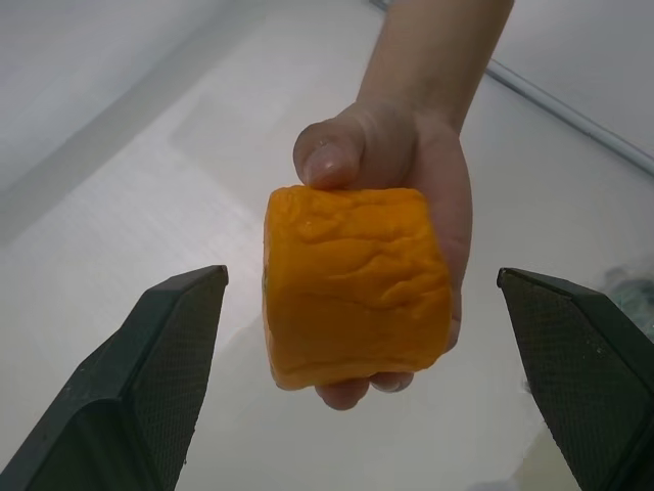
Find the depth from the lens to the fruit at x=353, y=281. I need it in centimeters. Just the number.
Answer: 10
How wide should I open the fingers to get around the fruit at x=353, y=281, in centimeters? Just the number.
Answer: 5
